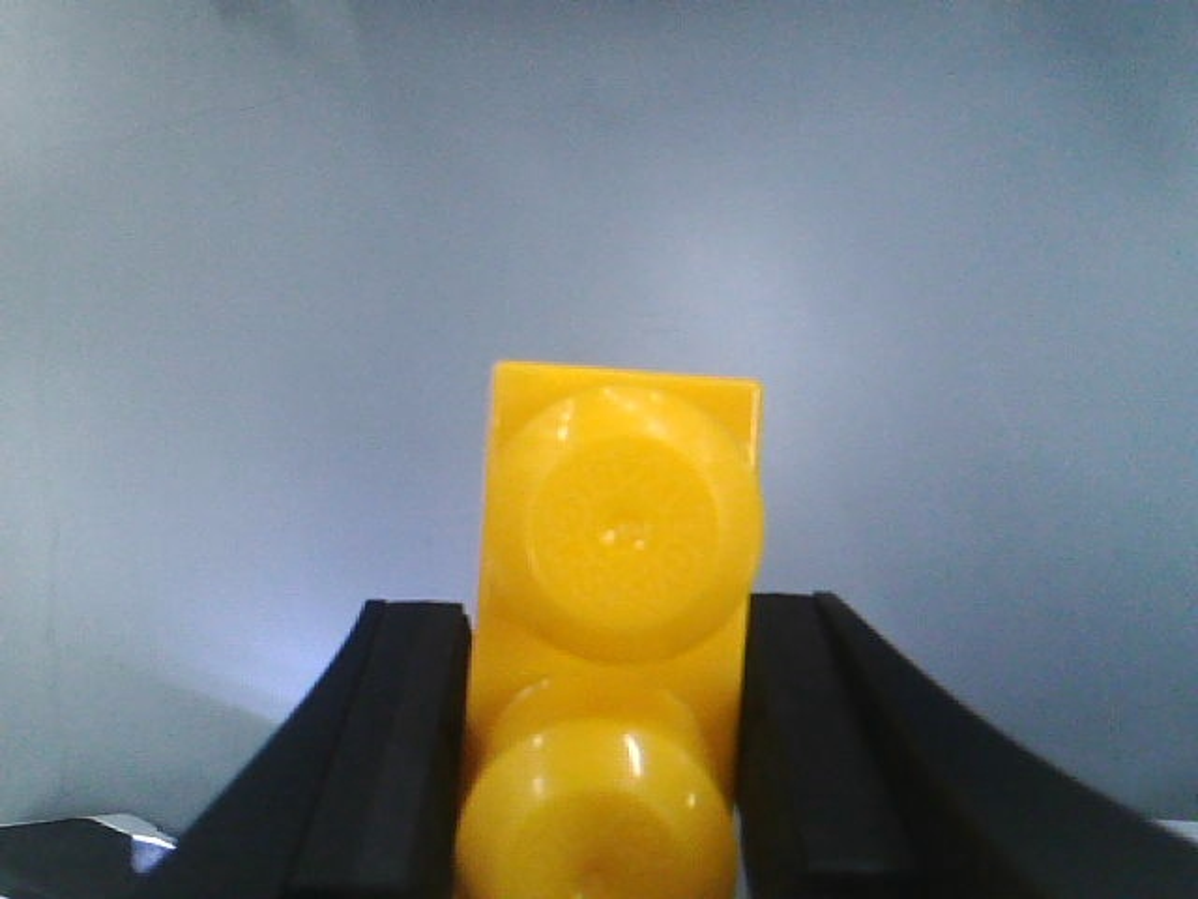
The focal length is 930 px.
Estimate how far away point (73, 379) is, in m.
1.092
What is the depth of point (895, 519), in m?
1.131
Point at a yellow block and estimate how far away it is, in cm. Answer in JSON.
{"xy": [622, 525], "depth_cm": 10.8}
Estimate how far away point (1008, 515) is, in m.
1.146
